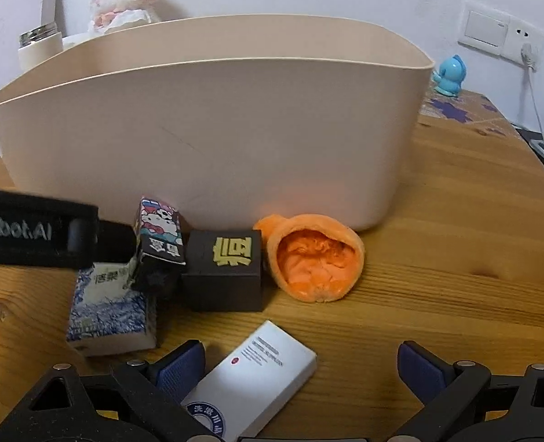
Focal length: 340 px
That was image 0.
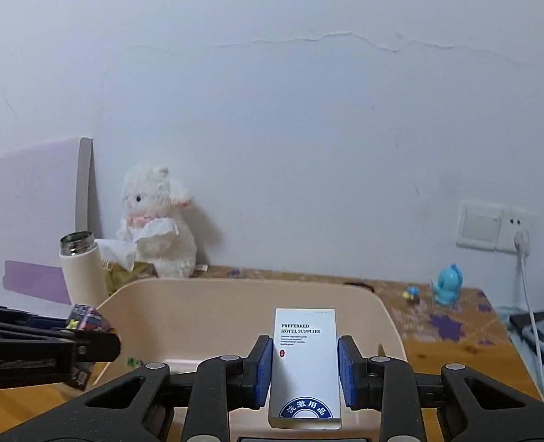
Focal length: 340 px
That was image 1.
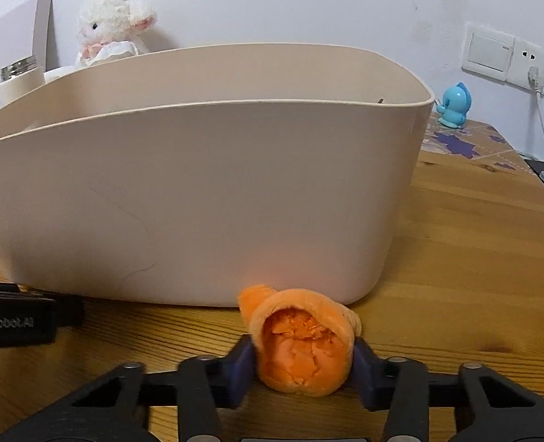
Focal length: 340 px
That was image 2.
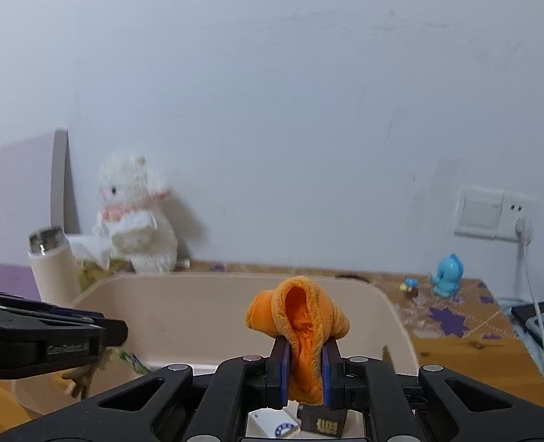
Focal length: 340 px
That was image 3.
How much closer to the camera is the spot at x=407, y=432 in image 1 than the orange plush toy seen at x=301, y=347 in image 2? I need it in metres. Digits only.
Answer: 0.072
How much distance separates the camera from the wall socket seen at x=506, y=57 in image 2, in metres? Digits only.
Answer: 0.425
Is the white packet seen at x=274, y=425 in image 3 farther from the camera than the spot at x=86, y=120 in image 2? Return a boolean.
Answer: True
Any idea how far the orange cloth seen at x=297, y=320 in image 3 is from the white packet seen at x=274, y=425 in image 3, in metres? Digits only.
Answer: 0.203
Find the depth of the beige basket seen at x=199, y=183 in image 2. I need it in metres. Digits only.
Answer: 0.124
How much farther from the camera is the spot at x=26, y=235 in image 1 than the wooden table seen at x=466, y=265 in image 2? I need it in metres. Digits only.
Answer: 0.512
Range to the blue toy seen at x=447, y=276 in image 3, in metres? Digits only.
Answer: 0.497
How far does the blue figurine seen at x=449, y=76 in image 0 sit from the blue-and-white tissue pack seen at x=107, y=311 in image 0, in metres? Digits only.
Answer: 0.551
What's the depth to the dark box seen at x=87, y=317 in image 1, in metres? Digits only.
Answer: 0.182
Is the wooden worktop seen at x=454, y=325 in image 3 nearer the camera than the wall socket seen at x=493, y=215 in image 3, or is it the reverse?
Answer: wooden worktop
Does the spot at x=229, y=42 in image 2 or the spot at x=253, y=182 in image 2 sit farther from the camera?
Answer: spot at x=229, y=42 in image 2
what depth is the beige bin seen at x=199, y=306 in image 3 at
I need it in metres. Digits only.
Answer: 0.345
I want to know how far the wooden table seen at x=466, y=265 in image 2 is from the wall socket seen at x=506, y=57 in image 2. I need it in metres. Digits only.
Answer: 0.456
